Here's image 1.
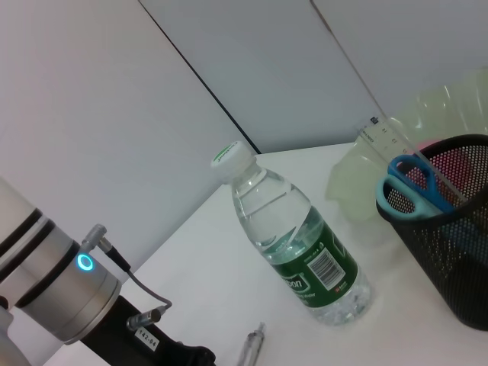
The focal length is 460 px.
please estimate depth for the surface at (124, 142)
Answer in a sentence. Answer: The distance between the lens and the surface at (124, 142) is 844mm.
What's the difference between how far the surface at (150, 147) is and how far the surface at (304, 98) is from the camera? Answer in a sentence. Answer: Relative to the camera, the surface at (150, 147) is deeper than the surface at (304, 98) by 149mm.
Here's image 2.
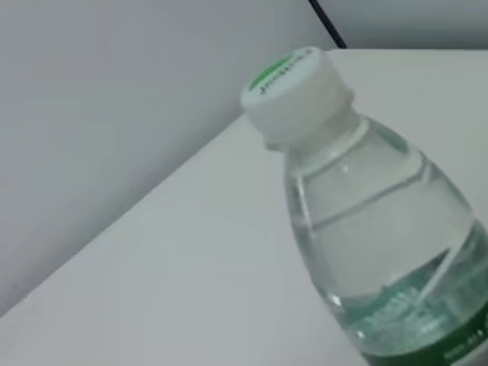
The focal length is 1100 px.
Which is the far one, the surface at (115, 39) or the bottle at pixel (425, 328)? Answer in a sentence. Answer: Between the surface at (115, 39) and the bottle at pixel (425, 328), the greater distance from the camera belongs to the surface at (115, 39).
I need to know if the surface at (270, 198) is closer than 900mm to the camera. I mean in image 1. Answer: yes
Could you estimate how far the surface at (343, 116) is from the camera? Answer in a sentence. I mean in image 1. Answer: The surface at (343, 116) sits 683mm from the camera.
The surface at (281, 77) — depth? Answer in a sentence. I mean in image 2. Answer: The camera depth at the surface at (281, 77) is 346mm.
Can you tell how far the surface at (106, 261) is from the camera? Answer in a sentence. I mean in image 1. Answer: The camera sees the surface at (106, 261) at a depth of 833mm.
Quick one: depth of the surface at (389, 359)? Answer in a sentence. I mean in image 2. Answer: Looking through the camera, the surface at (389, 359) is about 369mm away.
